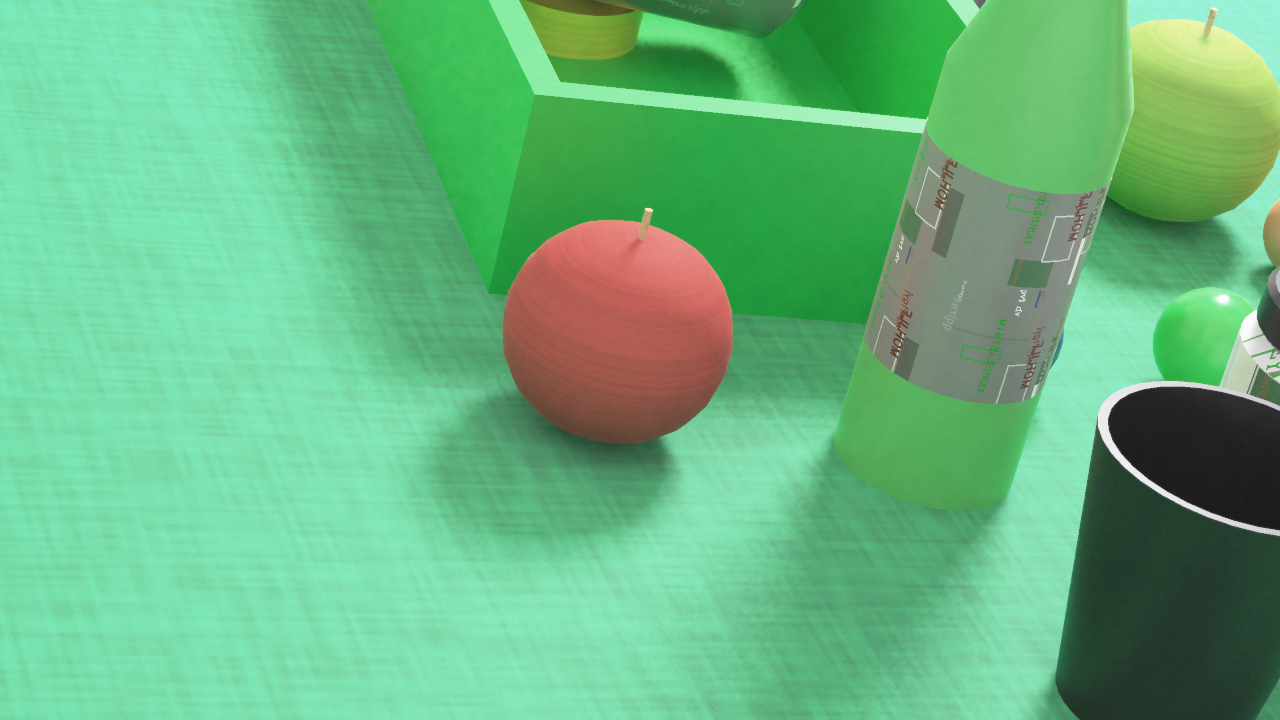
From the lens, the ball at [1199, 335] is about 45.8 inches away.
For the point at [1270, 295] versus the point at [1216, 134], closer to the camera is the point at [1270, 295].
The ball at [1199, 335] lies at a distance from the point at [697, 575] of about 9.6 inches.
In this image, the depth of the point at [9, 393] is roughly 39.7 inches.
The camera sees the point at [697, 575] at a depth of 39.7 inches.
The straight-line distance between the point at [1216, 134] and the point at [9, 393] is 19.3 inches.
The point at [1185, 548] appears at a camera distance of 36.8 inches.
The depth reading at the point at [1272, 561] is 36.7 inches.
